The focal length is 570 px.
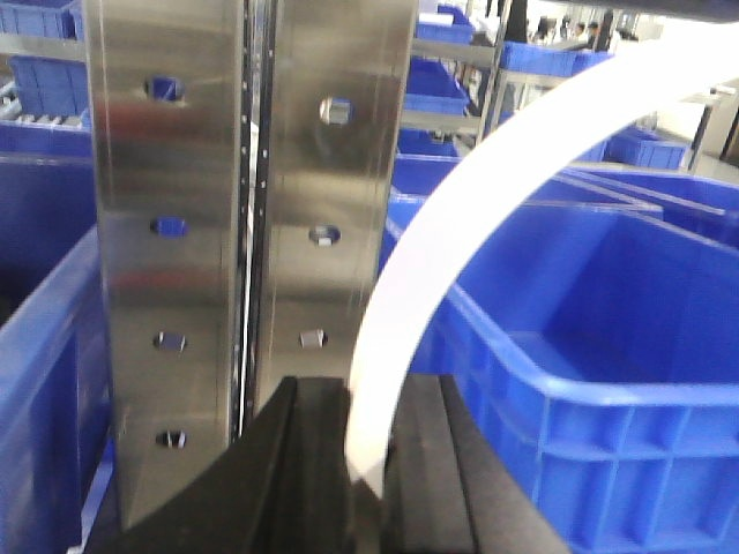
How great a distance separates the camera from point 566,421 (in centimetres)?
27.0

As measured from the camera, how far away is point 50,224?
0.562 meters

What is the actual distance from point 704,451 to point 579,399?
8.9 cm

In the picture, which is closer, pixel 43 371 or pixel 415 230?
pixel 415 230

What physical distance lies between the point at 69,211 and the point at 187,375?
395 mm

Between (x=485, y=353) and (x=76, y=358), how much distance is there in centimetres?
19.2

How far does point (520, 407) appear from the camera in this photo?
269 millimetres

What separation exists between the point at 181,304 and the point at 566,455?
0.190m

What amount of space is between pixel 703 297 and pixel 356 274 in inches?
17.36

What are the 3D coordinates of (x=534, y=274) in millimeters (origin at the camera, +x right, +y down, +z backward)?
(203, 26, -663)

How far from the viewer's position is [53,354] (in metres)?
0.221

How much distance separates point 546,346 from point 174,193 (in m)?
0.548

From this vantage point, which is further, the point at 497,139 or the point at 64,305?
the point at 64,305

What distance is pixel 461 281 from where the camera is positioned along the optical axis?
649mm

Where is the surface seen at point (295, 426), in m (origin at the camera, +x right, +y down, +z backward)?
(-0.011, 0.031, -0.101)

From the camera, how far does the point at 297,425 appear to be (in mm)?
101

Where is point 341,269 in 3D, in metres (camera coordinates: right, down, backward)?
(-0.007, 0.007, -0.233)

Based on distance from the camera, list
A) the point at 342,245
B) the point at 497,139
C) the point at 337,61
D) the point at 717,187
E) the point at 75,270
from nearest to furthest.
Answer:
1. the point at 497,139
2. the point at 337,61
3. the point at 342,245
4. the point at 75,270
5. the point at 717,187

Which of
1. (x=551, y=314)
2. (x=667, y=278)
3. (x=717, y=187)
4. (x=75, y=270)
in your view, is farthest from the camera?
(x=717, y=187)

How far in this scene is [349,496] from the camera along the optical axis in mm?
91

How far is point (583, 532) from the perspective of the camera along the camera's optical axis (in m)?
0.296

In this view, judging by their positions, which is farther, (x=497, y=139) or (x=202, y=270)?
(x=202, y=270)

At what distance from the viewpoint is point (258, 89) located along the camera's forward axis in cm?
20.8
